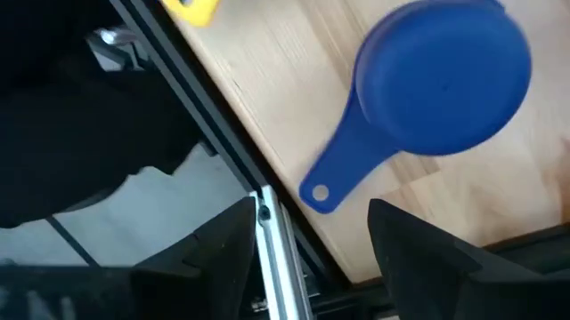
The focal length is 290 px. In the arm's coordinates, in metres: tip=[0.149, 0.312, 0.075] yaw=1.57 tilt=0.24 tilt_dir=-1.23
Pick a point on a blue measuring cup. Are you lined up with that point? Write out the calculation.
Blue measuring cup: pixel (442, 71)
Spot straight below the gripper: (329, 131)
Offset right in the picture ≈ 0.045 m
Offset up in the picture ≈ 0.047 m
Picture right, in the arm's axes = (cos(yaw), sin(yaw)) = (cos(1.57), sin(1.57)) = (0.001, 1.000)
Picture up, in the arm's axes = (-sin(yaw), cos(yaw)) = (-1.000, 0.001)
Move = offset right * picture right + offset up * picture up = 0.045 * (0.001, 1.000) + 0.047 * (-1.000, 0.001) = (-0.047, 0.045) m
Target = tip + move = (0.149, 0.312) + (-0.047, 0.045) = (0.102, 0.357) m
Distance to move = sqrt((-0.047)^2 + 0.045^2) = 0.065 m
Lined up (within 0.02 m)? 0.065 >= 0.02, so no
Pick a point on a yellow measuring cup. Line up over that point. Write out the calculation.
Yellow measuring cup: pixel (200, 13)
Spot straight below the gripper: (329, 131)
Offset right in the picture ≈ -0.059 m
Offset up in the picture ≈ 0.068 m
Picture right, in the arm's axes = (cos(yaw), sin(yaw)) = (cos(1.57), sin(1.57)) = (0.001, 1.000)
Picture up, in the arm's axes = (-sin(yaw), cos(yaw)) = (-1.000, 0.001)
Move = offset right * picture right + offset up * picture up = -0.059 * (0.001, 1.000) + 0.068 * (-1.000, 0.001) = (-0.068, -0.059) m
Target = tip + move = (0.149, 0.312) + (-0.068, -0.059) = (0.081, 0.253) m
Distance to move = sqrt((-0.068)^2 + (-0.059)^2) = 0.090 m
Lined up to begin with (within 0.02 m)? 0.090 >= 0.02, so no
